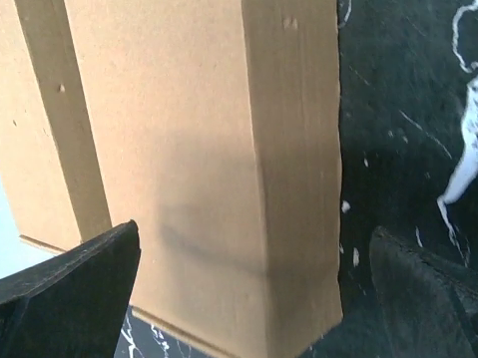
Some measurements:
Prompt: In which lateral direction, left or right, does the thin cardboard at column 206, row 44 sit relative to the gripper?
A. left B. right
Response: A

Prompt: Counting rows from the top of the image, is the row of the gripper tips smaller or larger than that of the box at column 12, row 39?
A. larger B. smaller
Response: A

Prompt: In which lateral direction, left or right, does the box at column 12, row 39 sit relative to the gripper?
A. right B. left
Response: B

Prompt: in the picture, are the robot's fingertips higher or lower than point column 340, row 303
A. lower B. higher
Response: B

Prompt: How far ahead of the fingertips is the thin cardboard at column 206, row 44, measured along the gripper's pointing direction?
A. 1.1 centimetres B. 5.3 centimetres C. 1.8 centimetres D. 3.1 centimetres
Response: D

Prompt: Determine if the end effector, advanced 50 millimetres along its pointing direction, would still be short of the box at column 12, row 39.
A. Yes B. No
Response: A

